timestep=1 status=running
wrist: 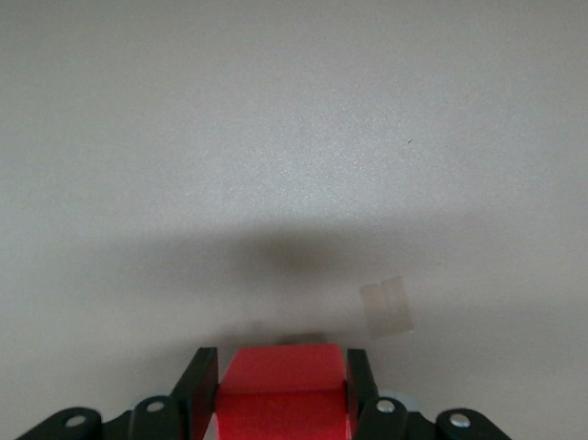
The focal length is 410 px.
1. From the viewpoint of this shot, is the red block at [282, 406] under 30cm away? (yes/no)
yes
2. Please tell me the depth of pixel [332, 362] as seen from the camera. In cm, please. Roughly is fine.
approximately 17cm
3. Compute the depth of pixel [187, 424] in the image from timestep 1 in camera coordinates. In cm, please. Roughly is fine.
approximately 12cm
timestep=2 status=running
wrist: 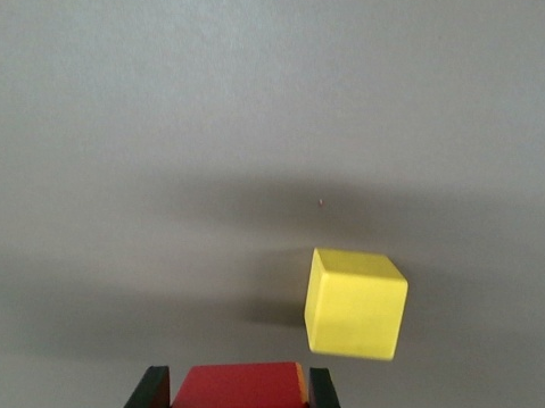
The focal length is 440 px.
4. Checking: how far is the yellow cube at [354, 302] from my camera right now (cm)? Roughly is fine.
approximately 25cm
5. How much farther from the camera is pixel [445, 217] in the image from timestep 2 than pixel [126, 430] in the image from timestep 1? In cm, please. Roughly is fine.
18cm
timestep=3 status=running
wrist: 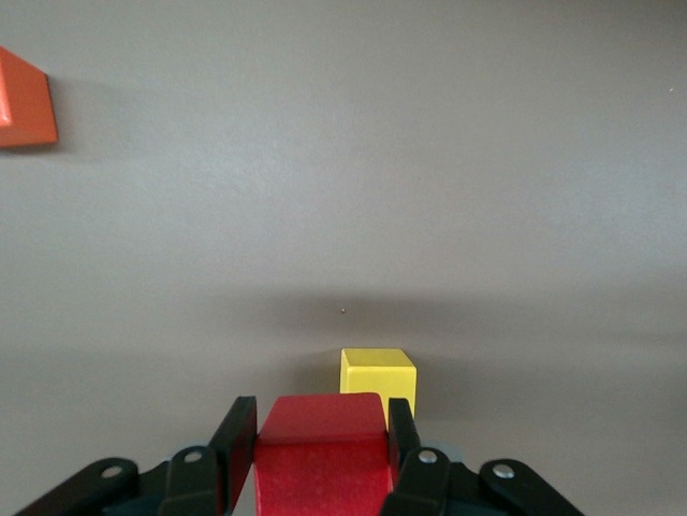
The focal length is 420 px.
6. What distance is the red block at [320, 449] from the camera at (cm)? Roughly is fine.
approximately 15cm
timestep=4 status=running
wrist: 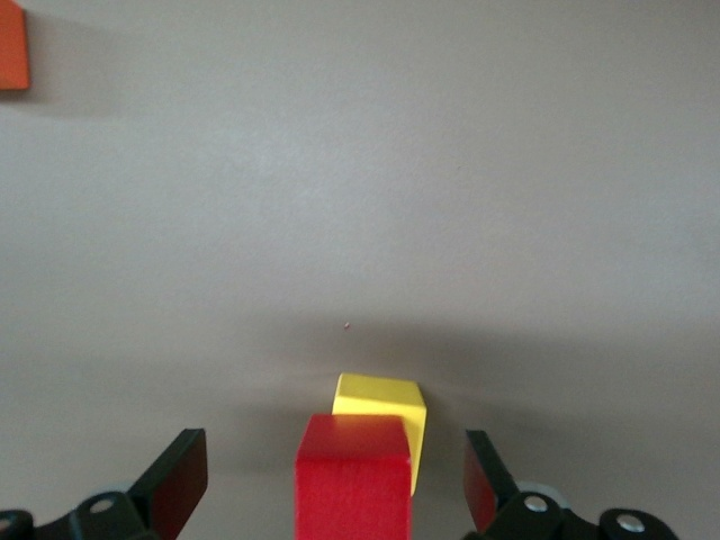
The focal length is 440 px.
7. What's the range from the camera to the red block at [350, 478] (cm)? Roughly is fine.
approximately 18cm
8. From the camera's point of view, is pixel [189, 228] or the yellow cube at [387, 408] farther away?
pixel [189, 228]
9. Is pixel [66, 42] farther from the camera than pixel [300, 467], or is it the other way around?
pixel [66, 42]
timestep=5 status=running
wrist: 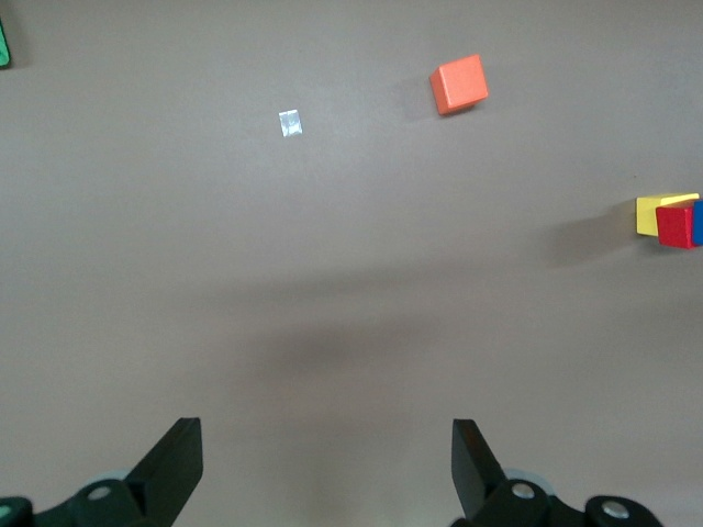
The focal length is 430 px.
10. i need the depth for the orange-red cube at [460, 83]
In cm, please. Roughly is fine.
approximately 49cm
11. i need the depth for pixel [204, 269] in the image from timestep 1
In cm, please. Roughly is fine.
approximately 21cm
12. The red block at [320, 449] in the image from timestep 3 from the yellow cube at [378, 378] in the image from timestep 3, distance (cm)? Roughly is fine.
approximately 14cm
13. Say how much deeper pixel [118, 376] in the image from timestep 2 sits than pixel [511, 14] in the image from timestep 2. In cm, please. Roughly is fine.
approximately 4cm
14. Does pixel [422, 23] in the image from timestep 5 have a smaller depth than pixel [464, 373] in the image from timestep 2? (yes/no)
no
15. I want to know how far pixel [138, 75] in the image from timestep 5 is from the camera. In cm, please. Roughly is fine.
approximately 52cm
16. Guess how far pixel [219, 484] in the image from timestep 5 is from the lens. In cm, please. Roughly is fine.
approximately 63cm
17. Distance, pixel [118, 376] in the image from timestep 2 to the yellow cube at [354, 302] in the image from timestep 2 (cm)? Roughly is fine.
approximately 18cm
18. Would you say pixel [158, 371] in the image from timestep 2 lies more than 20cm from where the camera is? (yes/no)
no
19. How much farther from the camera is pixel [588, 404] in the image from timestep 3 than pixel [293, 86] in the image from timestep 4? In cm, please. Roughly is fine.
10cm
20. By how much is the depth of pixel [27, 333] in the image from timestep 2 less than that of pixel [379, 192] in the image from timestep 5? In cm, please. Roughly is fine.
26cm
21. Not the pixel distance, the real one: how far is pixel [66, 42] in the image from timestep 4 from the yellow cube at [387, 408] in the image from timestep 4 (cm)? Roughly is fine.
approximately 29cm
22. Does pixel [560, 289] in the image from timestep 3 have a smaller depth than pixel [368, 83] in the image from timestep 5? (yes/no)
yes
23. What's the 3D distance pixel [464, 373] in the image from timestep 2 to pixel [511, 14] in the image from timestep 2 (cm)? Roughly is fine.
approximately 24cm
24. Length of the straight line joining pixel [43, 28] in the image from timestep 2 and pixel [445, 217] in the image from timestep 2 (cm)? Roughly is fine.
approximately 27cm
